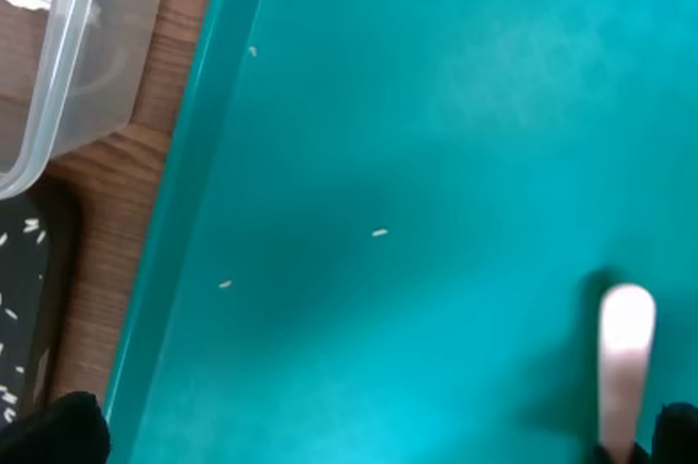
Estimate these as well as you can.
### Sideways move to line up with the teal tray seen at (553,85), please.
That's 0.076 meters right.

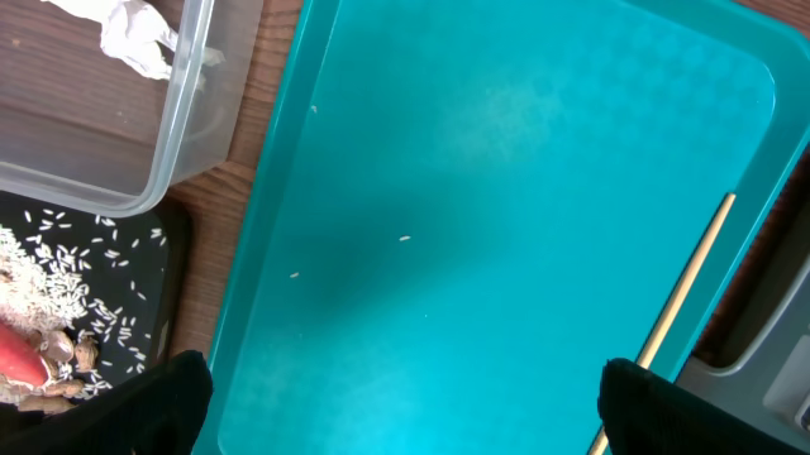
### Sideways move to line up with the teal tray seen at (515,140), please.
That's 0.068 meters right.

